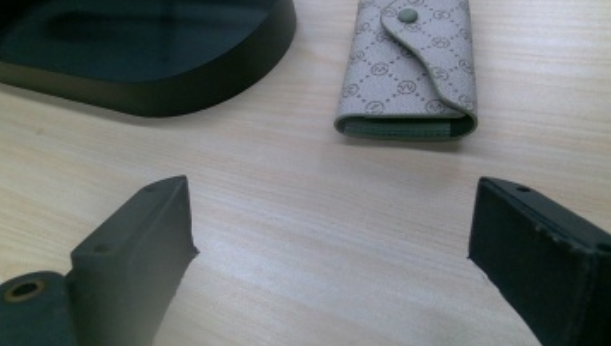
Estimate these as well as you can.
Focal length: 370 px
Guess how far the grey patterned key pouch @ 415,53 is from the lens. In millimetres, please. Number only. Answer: 181
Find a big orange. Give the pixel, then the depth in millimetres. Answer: Big orange not visible.
